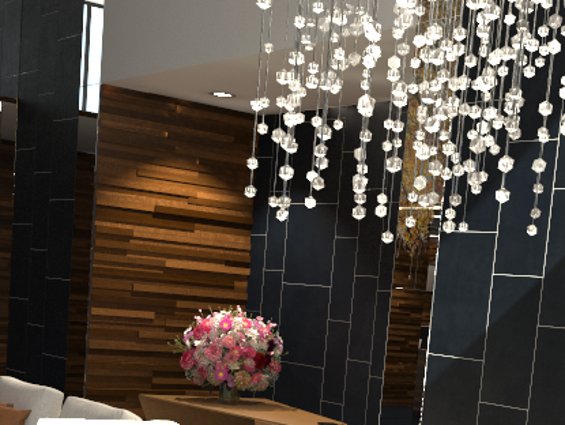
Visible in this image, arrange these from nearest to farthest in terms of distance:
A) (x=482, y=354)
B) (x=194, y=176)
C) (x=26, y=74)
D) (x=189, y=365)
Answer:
(x=482, y=354) → (x=189, y=365) → (x=194, y=176) → (x=26, y=74)

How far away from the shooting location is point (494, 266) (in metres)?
5.15

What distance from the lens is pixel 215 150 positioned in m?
8.91

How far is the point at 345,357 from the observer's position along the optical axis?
7.98 m

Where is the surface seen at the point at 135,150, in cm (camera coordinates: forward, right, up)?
(852, -101, 40)

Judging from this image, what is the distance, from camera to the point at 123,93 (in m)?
8.48

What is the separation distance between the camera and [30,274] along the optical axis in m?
9.11

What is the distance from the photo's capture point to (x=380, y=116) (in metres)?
7.97

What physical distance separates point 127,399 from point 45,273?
1168 mm

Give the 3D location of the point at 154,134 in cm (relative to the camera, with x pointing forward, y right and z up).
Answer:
(860, -88, 51)

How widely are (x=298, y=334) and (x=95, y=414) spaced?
8.34 feet

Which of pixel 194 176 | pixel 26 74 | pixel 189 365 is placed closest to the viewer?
pixel 189 365

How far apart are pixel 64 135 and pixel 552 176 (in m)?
4.68

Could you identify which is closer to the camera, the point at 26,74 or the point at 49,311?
the point at 49,311

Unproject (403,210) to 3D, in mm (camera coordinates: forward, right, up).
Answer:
(5690, 575, 5)

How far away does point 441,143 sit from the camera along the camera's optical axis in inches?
218

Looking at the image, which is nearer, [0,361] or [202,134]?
[202,134]

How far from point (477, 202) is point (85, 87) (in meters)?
4.03

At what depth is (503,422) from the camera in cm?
498

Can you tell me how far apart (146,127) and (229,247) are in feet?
3.46

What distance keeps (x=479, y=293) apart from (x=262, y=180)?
3985 millimetres

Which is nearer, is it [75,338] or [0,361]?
[75,338]

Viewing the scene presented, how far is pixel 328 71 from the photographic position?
383 cm
